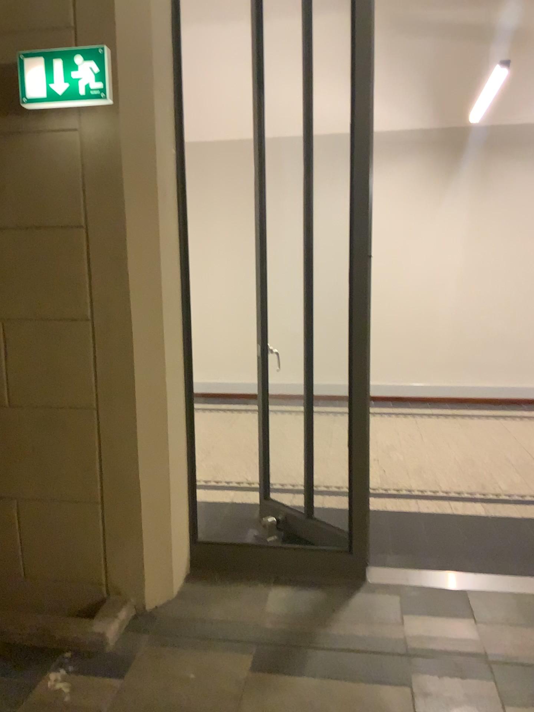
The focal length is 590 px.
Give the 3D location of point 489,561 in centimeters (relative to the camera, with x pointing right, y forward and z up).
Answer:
(114, 301, -109)

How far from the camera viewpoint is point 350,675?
2.19m

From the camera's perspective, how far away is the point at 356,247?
2.63m

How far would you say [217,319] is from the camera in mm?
2912

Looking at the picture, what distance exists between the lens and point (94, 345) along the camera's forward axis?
2537 millimetres

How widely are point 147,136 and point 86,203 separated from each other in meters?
0.38

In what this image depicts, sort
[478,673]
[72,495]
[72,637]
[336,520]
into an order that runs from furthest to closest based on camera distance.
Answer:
[336,520] > [72,495] > [72,637] > [478,673]

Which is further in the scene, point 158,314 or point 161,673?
point 158,314

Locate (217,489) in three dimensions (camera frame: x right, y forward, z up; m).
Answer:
(-0.33, 4.03, -0.96)

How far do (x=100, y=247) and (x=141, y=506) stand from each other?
3.74ft

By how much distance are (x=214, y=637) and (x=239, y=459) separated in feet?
6.12

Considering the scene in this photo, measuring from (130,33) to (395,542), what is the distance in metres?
2.79

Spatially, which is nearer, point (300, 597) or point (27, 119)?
point (27, 119)

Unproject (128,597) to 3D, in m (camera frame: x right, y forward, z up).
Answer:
(-0.62, 2.65, -1.12)

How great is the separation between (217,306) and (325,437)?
5.34 ft

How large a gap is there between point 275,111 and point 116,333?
204 cm

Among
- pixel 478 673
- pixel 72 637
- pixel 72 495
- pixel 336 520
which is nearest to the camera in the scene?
pixel 478 673

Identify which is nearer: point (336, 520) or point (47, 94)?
point (47, 94)

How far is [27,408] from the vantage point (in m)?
2.63

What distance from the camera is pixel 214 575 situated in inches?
114

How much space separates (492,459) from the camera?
4547 millimetres

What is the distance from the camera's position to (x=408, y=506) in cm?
374

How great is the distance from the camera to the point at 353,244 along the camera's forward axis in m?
2.63
